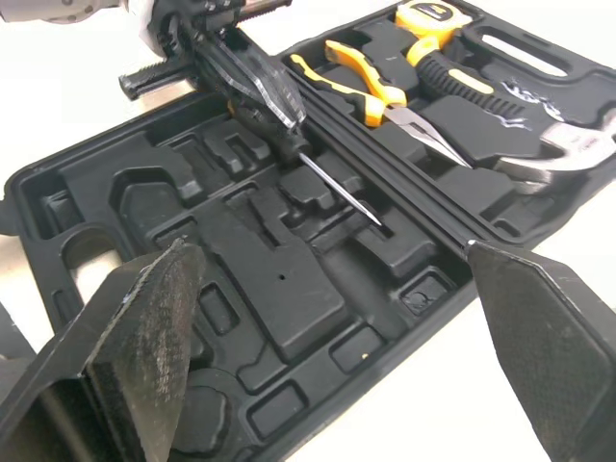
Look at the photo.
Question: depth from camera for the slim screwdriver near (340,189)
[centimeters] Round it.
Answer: approx. 21 cm

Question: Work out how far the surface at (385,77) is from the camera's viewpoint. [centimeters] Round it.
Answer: approx. 27 cm

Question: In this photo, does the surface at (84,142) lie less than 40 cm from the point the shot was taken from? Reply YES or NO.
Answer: YES

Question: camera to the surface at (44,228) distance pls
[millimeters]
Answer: approx. 212 mm

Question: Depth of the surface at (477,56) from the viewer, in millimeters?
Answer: approx. 282 mm

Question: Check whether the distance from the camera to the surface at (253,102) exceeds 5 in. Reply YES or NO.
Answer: YES

